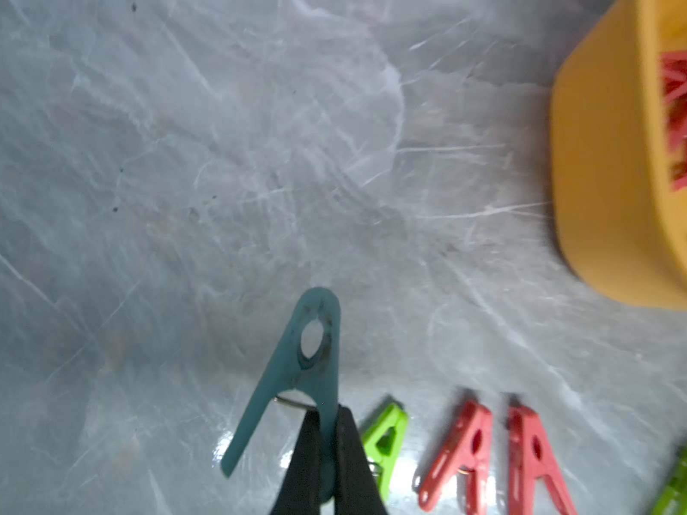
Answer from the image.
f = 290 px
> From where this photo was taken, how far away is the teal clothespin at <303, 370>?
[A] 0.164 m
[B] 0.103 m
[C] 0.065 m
B
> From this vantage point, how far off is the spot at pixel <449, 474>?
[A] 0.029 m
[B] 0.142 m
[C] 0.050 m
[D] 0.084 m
B
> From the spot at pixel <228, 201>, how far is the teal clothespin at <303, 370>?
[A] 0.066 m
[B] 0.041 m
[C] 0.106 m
C
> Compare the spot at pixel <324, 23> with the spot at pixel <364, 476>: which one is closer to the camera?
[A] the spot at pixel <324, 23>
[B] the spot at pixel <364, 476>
B
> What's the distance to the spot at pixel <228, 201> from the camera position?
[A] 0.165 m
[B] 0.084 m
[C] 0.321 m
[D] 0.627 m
A
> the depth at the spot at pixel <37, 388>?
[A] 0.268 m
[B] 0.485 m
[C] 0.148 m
C
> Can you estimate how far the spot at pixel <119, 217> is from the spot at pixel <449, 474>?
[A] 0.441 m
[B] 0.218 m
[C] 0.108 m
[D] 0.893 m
B
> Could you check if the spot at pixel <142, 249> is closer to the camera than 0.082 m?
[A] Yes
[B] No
B
